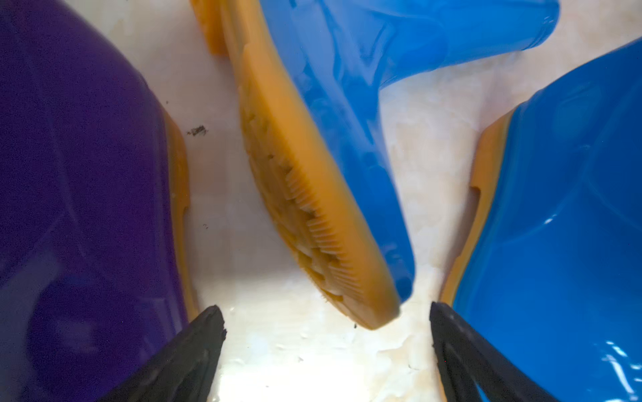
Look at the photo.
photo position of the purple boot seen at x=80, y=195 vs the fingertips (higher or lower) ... Higher
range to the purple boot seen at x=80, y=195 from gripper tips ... 9.7 centimetres
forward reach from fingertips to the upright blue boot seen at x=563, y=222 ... 4.5 centimetres
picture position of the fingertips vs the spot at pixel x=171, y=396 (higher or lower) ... Higher
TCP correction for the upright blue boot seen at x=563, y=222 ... Right 13.7 centimetres, up 1.7 centimetres
